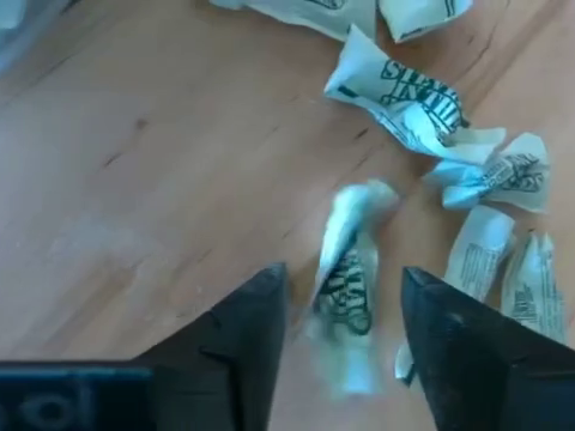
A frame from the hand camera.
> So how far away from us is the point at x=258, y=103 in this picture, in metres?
0.11 m.
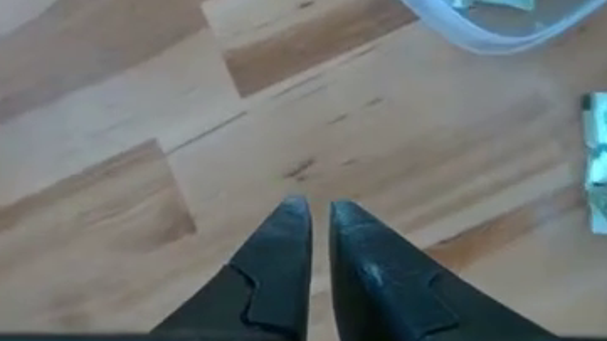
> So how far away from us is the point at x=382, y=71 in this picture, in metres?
0.23 m.
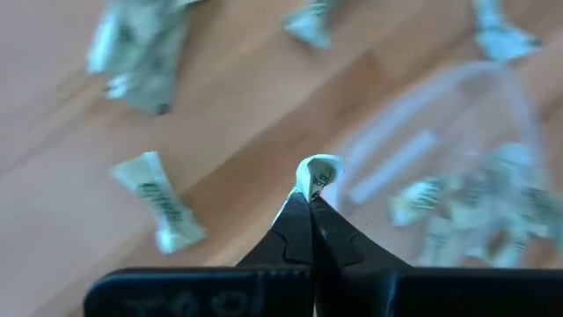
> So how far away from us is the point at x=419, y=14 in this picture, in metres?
0.21 m.
